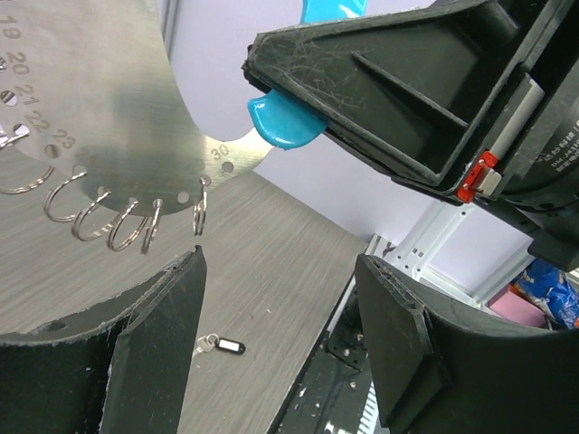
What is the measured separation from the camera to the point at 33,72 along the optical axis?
0.339 ft

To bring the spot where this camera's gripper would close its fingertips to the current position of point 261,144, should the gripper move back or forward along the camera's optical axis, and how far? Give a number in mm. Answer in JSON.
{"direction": "back", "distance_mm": 18}

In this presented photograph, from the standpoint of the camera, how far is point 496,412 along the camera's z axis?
0.191 feet

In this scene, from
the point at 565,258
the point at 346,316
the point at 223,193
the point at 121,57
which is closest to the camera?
the point at 121,57

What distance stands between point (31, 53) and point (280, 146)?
0.263 feet

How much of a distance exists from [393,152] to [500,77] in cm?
4.5

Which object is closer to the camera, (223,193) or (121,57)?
(121,57)

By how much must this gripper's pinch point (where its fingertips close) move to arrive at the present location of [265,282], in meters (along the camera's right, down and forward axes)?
(-0.043, 0.101, 0.518)

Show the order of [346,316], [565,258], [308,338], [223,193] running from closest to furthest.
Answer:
1. [565,258]
2. [308,338]
3. [346,316]
4. [223,193]

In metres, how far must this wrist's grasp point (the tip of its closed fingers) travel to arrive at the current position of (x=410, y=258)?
0.451

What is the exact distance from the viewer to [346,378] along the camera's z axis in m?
0.570

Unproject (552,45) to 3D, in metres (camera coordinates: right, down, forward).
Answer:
(0.096, -0.064, 0.129)

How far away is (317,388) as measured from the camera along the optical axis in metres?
0.544

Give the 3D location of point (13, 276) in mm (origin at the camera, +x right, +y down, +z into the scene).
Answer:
(-396, 82, 501)

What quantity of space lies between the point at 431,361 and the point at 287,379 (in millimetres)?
512

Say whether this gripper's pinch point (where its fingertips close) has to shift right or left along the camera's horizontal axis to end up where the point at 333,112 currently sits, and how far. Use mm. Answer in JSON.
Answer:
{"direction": "right", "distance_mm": 18}

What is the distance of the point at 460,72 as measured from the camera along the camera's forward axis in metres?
0.131

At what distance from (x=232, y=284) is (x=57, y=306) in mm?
264

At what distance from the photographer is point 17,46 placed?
0.101 metres

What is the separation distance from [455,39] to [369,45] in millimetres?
34

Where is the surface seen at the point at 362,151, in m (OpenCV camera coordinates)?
(0.029, -0.027, 0.141)

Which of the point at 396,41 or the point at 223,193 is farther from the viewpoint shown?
the point at 223,193

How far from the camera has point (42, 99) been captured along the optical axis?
0.106 m

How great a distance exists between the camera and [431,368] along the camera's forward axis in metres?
0.074

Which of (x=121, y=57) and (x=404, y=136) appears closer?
(x=121, y=57)

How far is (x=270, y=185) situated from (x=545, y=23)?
0.813m

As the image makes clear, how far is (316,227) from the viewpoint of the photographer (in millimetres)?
858
